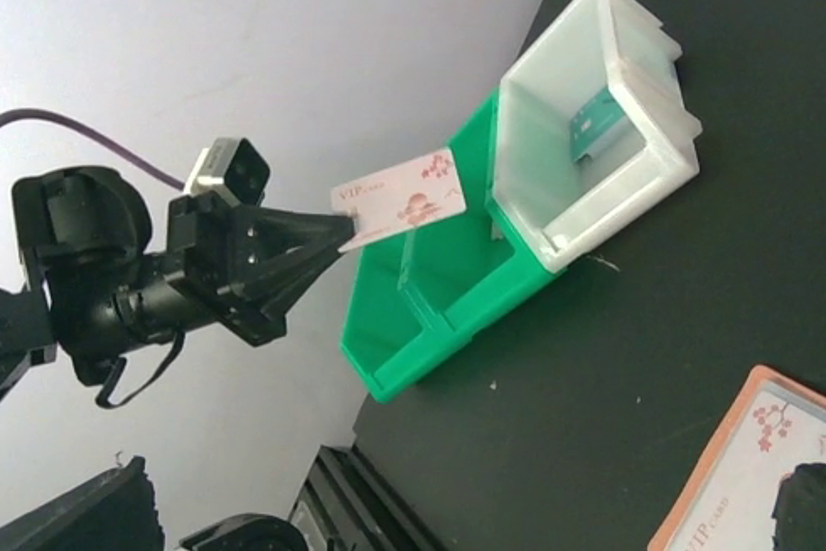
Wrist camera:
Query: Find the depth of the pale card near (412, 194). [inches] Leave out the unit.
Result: 16.5
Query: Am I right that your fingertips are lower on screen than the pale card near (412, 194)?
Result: yes
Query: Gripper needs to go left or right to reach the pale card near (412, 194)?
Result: left
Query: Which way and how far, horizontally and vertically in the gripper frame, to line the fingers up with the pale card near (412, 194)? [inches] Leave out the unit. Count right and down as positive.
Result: -1.2, 2.7
